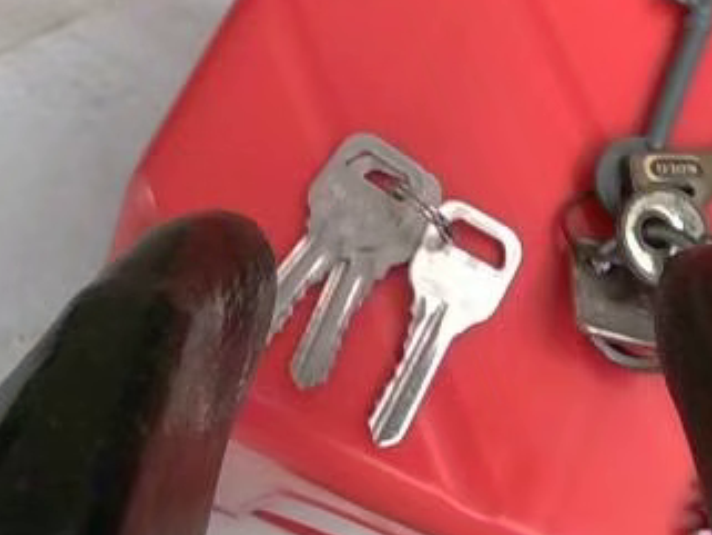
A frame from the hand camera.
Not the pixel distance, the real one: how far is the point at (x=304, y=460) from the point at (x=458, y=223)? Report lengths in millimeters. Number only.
53

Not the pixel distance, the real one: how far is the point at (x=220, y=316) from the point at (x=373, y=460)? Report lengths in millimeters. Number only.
84

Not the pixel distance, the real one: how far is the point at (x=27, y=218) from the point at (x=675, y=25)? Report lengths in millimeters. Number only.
536

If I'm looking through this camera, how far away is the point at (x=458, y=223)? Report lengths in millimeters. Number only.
172

